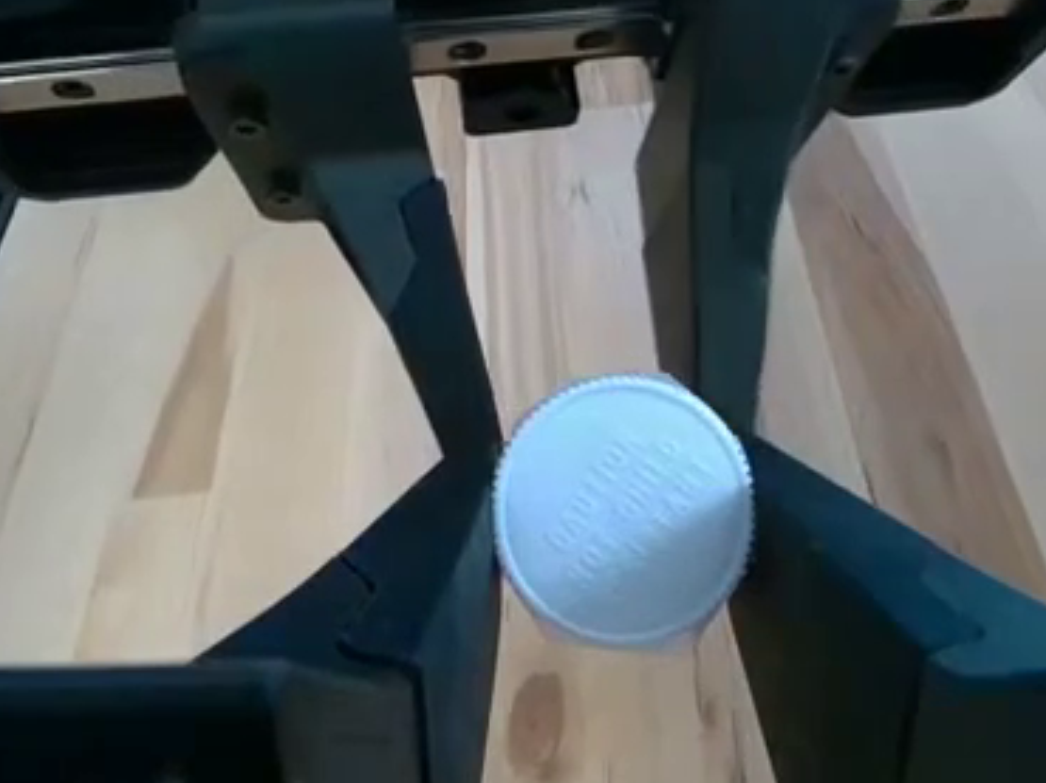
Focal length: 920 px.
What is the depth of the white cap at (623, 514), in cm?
9.1
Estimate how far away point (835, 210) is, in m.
0.360
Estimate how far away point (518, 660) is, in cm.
27.7
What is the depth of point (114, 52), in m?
0.135
